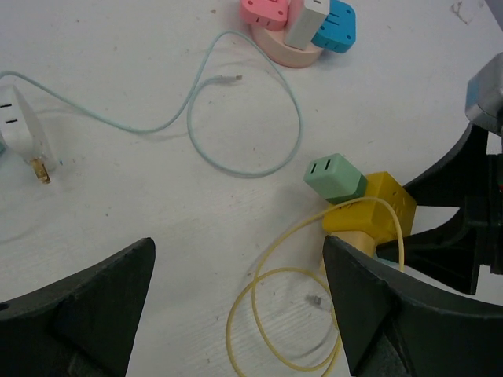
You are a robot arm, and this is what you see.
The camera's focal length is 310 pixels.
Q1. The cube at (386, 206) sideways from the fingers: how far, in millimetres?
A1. Right: 122 millimetres.

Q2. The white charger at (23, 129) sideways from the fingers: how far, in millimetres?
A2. Left: 157 millimetres.

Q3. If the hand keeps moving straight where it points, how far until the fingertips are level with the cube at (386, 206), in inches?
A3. ~3.4 inches.

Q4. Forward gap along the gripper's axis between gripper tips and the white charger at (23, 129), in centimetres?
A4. ~9.7 centimetres.

